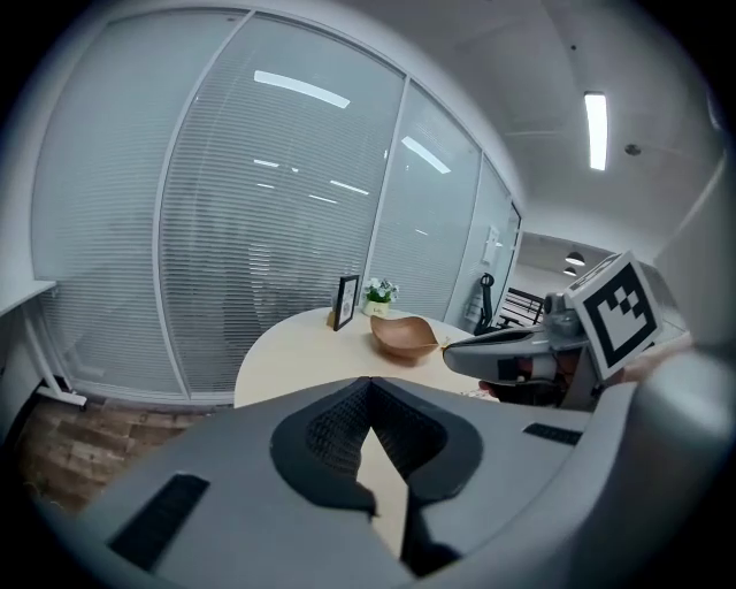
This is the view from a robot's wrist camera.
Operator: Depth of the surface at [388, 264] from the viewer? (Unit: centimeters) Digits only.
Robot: 111.9
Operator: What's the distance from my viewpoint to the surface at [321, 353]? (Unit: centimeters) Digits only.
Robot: 47.4
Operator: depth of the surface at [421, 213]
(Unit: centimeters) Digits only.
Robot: 113.2
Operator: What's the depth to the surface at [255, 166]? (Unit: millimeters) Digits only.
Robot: 594
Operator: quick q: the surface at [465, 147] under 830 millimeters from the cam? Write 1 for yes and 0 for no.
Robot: 0
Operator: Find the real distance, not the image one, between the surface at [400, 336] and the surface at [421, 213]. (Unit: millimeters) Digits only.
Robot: 922
